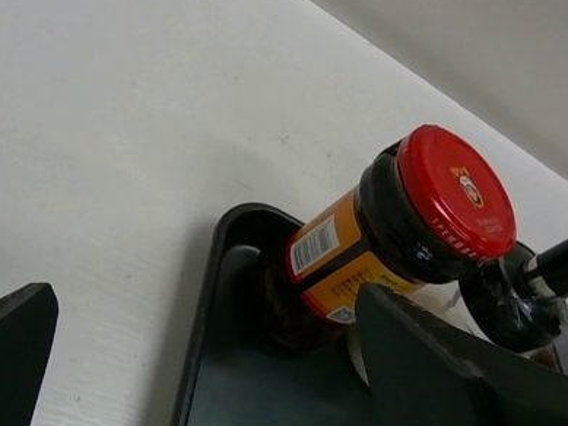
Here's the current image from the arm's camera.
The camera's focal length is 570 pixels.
What distance separates the surface at (561, 186) from the surface at (70, 393)?
A. 161.8 cm B. 101.9 cm C. 64.1 cm D. 257.0 cm
C. 64.1 cm

Using depth, how far is the surface at (156, 366) from the surface at (440, 114)?
A. 25.0 cm B. 44.1 cm
B. 44.1 cm

Give the range difference of the surface at (440, 114) relative to the surface at (316, 171).
A. 18.0 cm B. 4.0 cm C. 8.5 cm D. 1.9 cm
A. 18.0 cm

How far away does the surface at (561, 186) sit from the point where this was shot?
A. 109.9 cm B. 71.1 cm
B. 71.1 cm

Any idea how far the surface at (562, 167) is from the surface at (316, 171)?
A. 82.1 cm B. 45.9 cm
B. 45.9 cm

how about the surface at (156, 366), is it farther than 20 cm from the camera
A. No B. Yes
B. Yes

